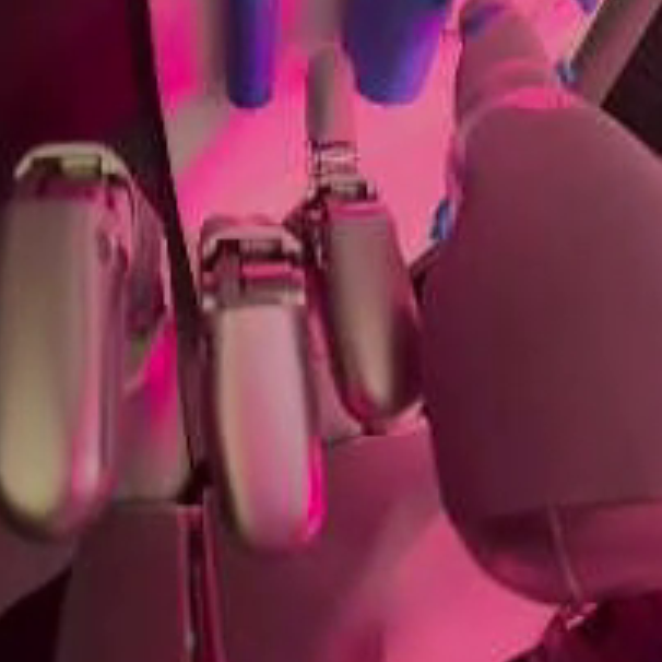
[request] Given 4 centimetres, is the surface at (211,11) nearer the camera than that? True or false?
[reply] False
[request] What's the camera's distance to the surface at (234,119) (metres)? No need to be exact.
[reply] Approx. 0.14 metres
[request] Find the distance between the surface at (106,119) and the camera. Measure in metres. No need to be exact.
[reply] Approx. 0.11 metres
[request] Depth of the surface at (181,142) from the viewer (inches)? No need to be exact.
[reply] Approx. 5 inches
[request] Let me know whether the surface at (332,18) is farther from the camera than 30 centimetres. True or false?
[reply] False
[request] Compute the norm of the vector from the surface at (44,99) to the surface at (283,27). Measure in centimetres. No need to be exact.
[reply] Approx. 7 centimetres
